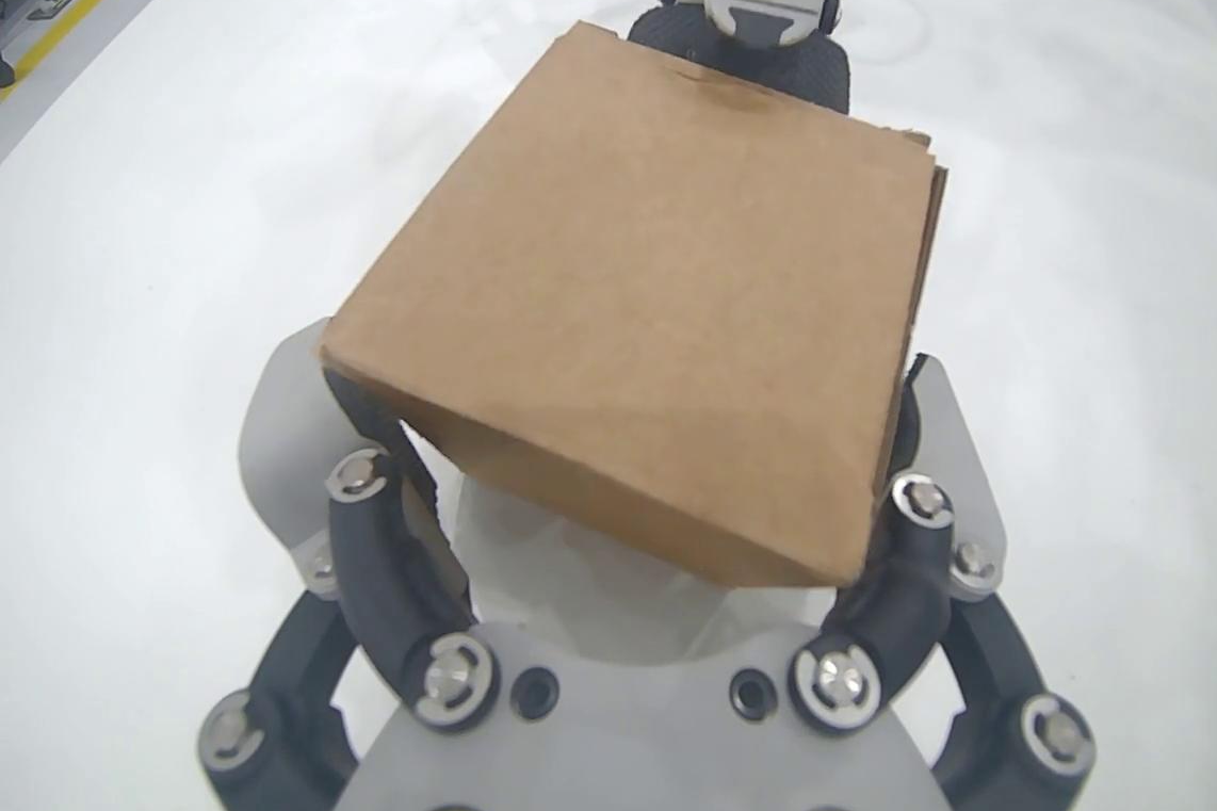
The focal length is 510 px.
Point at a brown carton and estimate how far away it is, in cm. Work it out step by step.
Pixel: (646, 312)
Opposite edges: (410, 219), (897, 389)
Apparent size = √((897 − 410)² + (389 − 219)²) = 516 px
Actual size ≈ 8.8 cm
Distance = focal length × actual size ÷ apparent size = 510 × 8.8 ÷ 516 = 8.7 cm
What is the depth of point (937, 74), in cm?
23.5
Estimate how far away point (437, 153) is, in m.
0.196
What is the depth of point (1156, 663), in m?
0.127
